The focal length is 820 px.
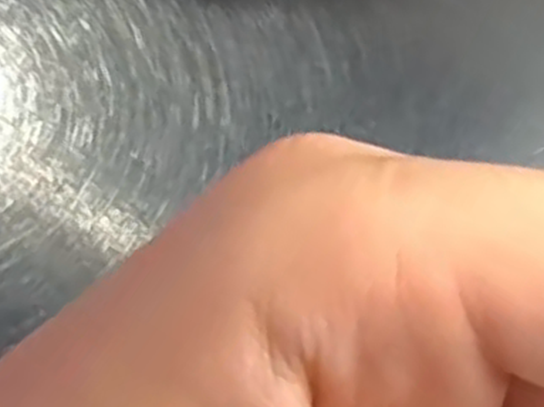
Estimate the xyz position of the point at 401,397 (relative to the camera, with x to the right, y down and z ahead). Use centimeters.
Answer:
(1.2, 1.9, 7.8)

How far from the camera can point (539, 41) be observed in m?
0.202

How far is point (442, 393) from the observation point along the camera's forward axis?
77 mm

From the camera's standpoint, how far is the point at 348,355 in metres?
0.075

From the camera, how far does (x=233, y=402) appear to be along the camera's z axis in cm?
7.7

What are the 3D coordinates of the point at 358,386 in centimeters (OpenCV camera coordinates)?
(0.8, 1.7, 7.7)

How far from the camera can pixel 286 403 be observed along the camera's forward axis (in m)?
0.077

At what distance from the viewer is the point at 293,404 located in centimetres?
7.8

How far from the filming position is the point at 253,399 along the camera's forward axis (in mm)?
76

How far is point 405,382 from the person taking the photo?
0.077 metres

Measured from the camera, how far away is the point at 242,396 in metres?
0.076

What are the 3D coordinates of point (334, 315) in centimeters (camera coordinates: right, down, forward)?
(0.6, 1.0, 7.4)
